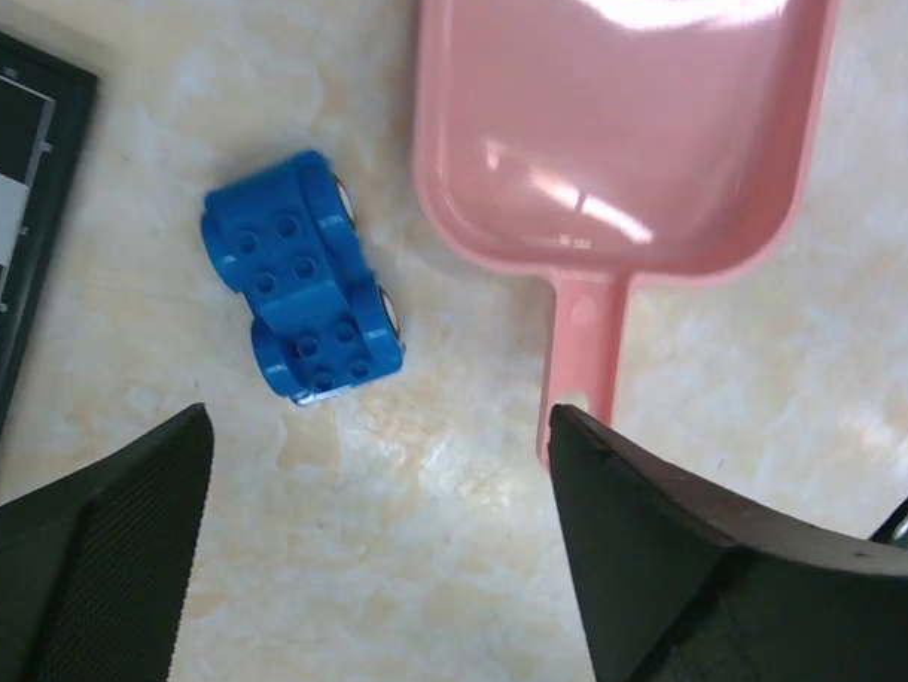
Input: If the pink dustpan and the blue toy car were packed into a tray keeping their left-to-right order from the photo, which end would the pink dustpan go in, right or left?
A. left B. right
Output: B
Input: For an observer opposite the camera and looking at it, does the pink dustpan appear to the left of the blue toy car?
A. no B. yes
Output: B
Input: Were the photo printed and hung upside down on a wall, which of the pink dustpan or the blue toy car would be seen nearer the floor?
A. the blue toy car B. the pink dustpan
Output: B
